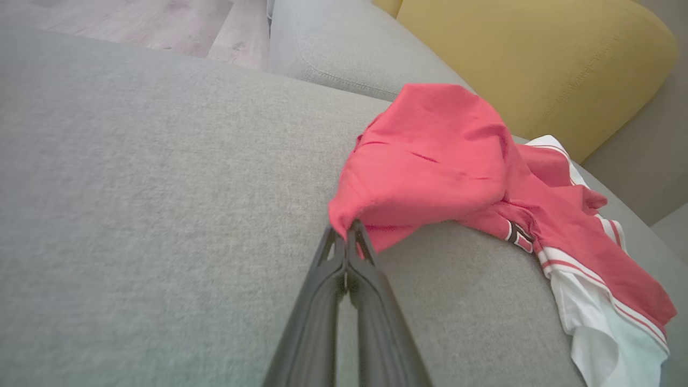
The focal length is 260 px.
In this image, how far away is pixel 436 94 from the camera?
0.23 meters

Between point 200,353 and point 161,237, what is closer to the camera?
point 200,353

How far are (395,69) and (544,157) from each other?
415 mm

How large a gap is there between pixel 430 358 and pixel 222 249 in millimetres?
129

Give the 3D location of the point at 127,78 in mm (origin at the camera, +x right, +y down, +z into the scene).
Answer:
(-189, -112, 220)

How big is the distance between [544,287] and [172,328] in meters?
0.26

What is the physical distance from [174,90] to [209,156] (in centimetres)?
9.8

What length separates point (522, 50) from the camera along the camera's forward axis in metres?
0.70

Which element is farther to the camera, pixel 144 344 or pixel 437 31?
pixel 437 31

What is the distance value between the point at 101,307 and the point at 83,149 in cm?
10.8

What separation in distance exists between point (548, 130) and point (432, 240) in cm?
69.3

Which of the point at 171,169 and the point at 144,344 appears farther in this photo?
the point at 171,169

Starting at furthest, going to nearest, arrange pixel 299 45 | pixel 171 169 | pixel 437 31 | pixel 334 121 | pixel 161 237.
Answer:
pixel 437 31 > pixel 299 45 > pixel 334 121 > pixel 171 169 > pixel 161 237

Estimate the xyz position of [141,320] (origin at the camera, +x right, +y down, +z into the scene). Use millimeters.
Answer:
(-89, 50, 111)

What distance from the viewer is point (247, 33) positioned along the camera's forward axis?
1473mm

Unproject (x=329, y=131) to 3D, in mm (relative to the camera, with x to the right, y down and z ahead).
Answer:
(-14, -72, 255)

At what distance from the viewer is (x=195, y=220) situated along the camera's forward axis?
0.15 m

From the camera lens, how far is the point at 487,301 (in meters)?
0.18

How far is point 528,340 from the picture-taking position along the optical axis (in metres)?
0.17

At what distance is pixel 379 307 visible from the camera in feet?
0.22

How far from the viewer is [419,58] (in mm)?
720

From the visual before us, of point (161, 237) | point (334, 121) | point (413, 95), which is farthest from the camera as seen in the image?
point (334, 121)

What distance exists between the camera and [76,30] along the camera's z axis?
36.94 inches
